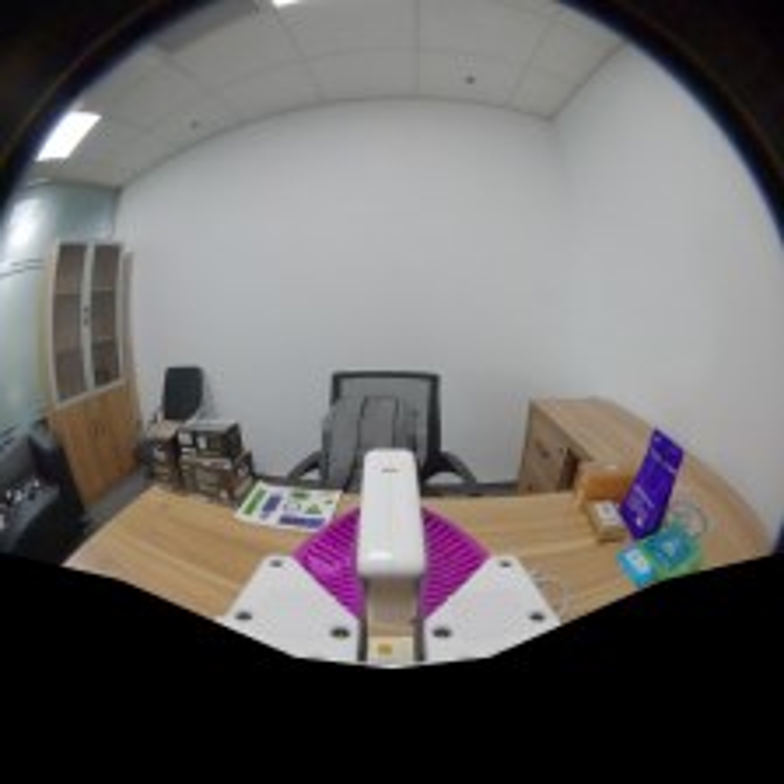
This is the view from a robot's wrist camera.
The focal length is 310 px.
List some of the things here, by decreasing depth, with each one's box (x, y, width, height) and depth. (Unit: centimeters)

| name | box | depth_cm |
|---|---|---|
| black office chair | [133, 368, 70, 112] | 165.7 |
| black office chair | [287, 371, 193, 126] | 115.1 |
| wooden cabinet | [518, 402, 74, 92] | 102.0 |
| gray backpack | [322, 396, 102, 98] | 101.0 |
| printed paper sheet | [234, 480, 109, 48] | 55.5 |
| cardboard box | [178, 452, 78, 56] | 51.5 |
| cardboard box | [147, 420, 39, 74] | 50.6 |
| cardboard box | [178, 420, 67, 42] | 50.3 |
| orange box | [574, 462, 66, 42] | 50.1 |
| small yellow box | [581, 500, 45, 42] | 43.2 |

